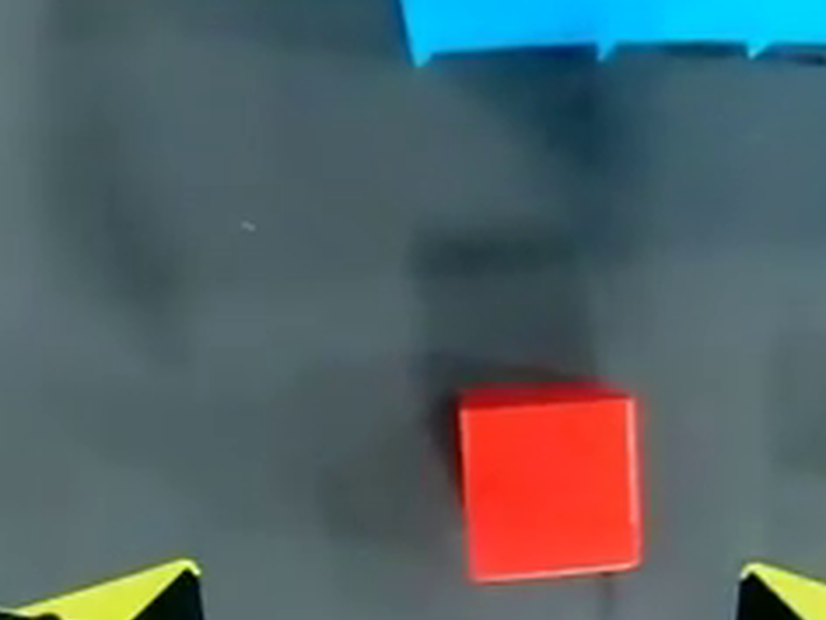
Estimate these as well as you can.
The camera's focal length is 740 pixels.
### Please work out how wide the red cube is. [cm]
2.9

